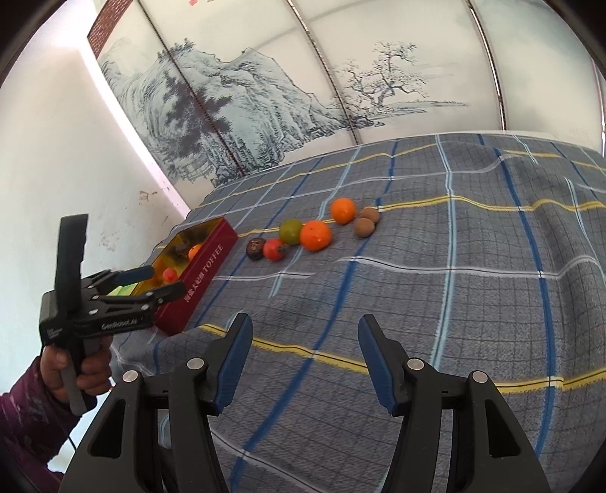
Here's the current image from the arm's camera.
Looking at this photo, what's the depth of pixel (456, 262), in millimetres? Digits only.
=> 197
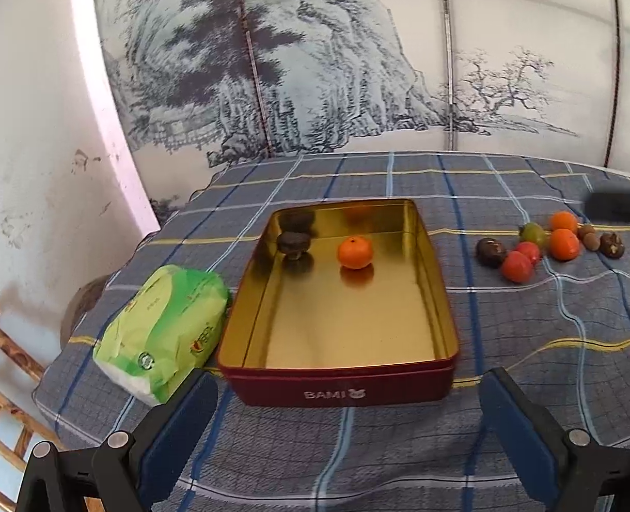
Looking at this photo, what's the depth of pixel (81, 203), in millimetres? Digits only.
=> 805
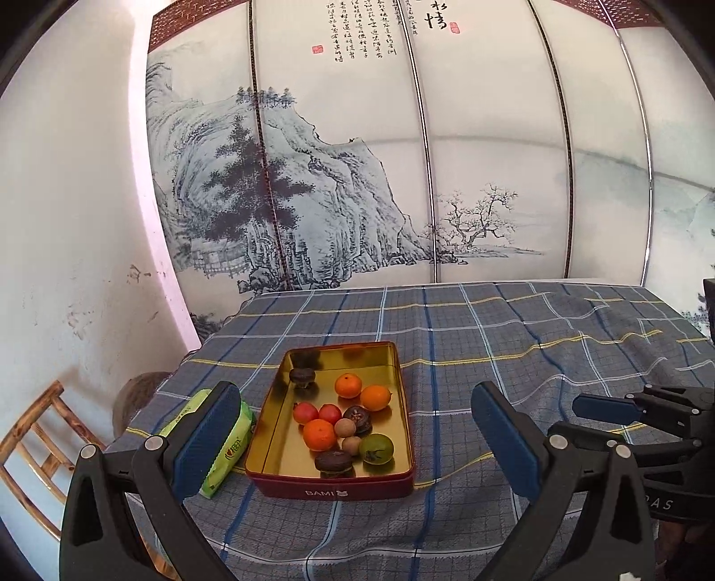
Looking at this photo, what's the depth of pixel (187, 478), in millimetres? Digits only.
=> 58
